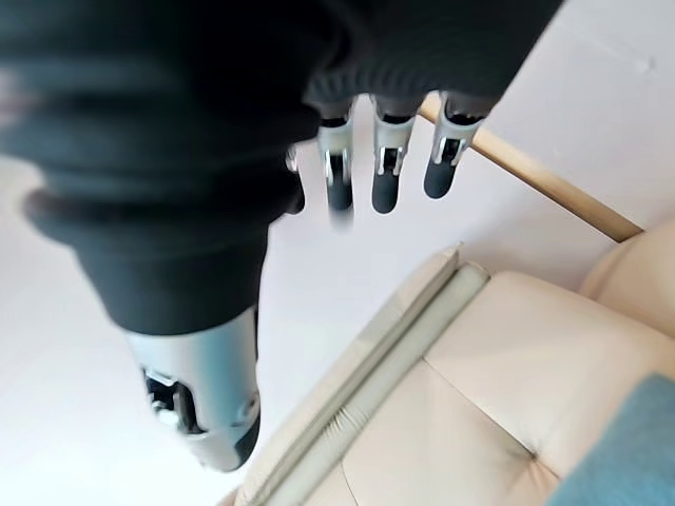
The distance from the camera to the surface at column 53, row 221 is 4 in.
From the lens, the surface at column 176, row 151 is about 3 in away.
From the surface at column 246, row 345 to the surface at column 53, row 221 it is 3 in.
The z-distance from the camera to the surface at column 233, row 432 is 6 in.
Looking at the surface at column 637, row 228 and the surface at column 246, row 345, the one further back is the surface at column 637, row 228.
